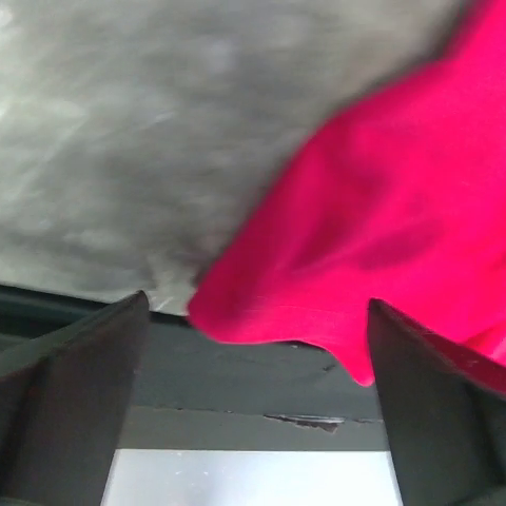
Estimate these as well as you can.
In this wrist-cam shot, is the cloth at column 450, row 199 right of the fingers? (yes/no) yes
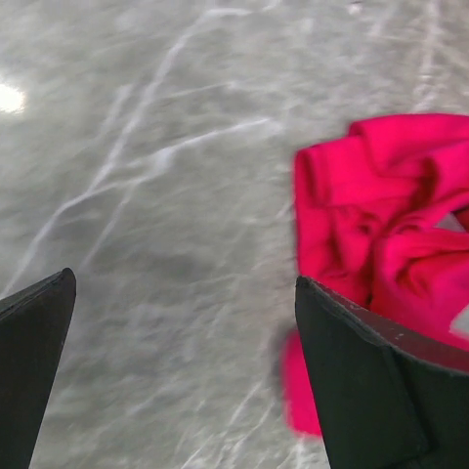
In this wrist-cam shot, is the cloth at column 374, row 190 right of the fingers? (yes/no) yes
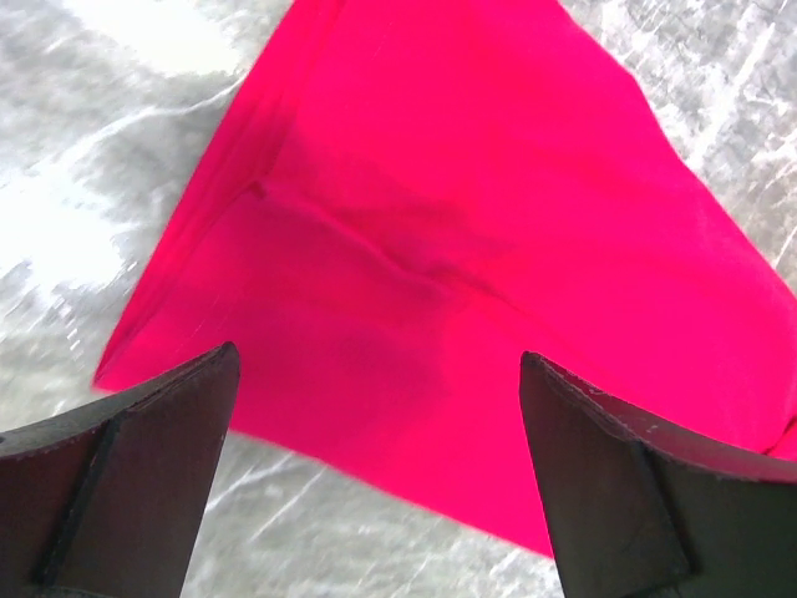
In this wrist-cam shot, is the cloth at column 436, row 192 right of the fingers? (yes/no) yes
